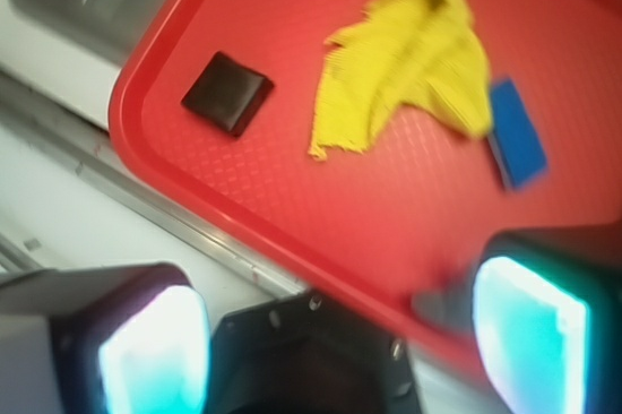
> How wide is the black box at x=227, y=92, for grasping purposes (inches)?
1.7 in
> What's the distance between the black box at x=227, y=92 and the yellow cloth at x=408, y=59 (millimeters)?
That's roughly 120 mm.
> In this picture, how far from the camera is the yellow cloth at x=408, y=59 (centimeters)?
The depth is 24.4 cm.
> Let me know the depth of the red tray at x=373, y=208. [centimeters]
Approximately 25.2 cm.
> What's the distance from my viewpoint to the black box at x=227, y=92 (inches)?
The camera is 9.5 in from the black box at x=227, y=92.
